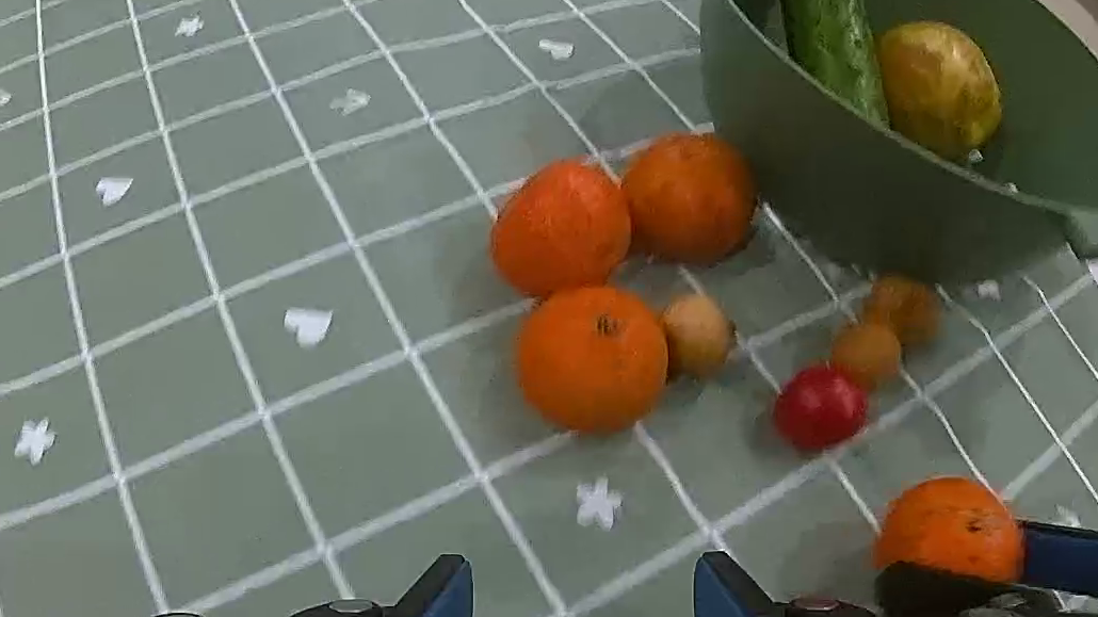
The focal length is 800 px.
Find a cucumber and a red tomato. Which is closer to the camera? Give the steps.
Cucumber: pixel (828, 33), depth: about 28.0 cm
Red tomato: pixel (822, 408), depth: about 23.3 cm
Depths: 23.3 < 28.0
Closer to the camera: red tomato
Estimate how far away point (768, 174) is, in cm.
26.7
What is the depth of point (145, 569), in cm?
19.3
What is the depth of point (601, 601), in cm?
21.2
